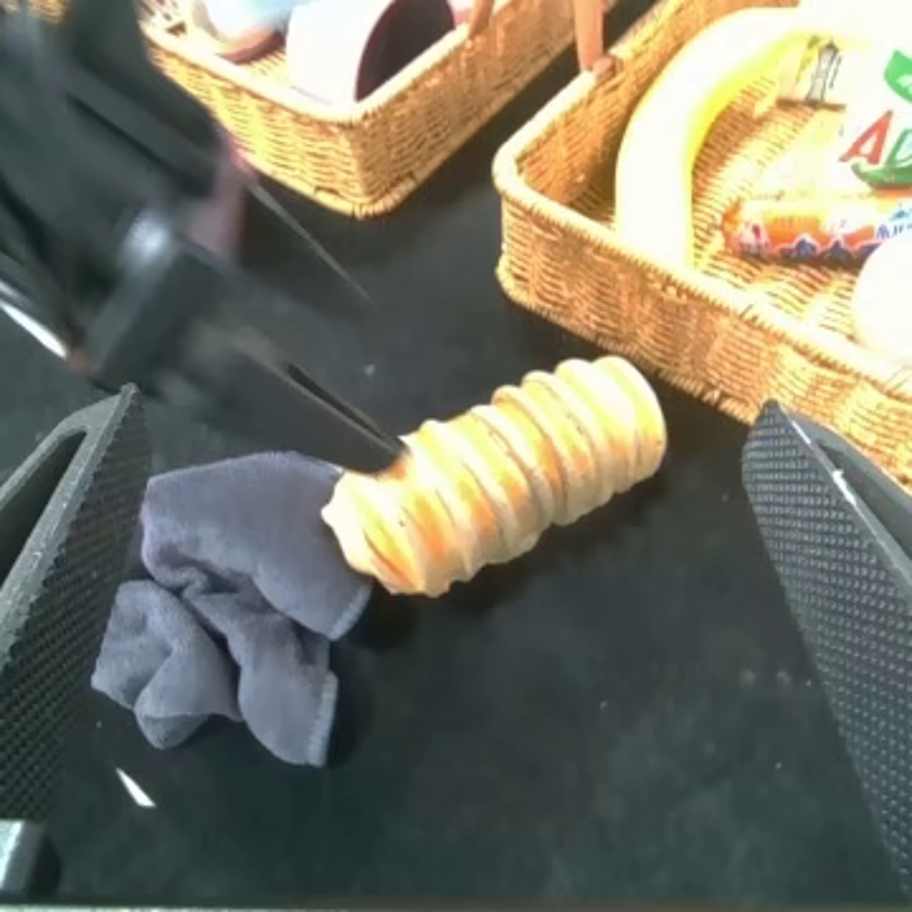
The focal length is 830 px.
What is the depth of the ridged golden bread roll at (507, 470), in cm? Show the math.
Physical size ≈ 13.7 cm
Opposite edges: (342, 554), (654, 397)
Apparent size = √((654 − 342)² + (554 − 397)²) = 349 px
Depth = focal length × physical size ÷ apparent size = 830 × 13.7 ÷ 349 = 32.6 cm
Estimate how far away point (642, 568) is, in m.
0.327
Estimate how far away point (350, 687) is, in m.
0.322
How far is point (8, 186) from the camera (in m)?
0.206
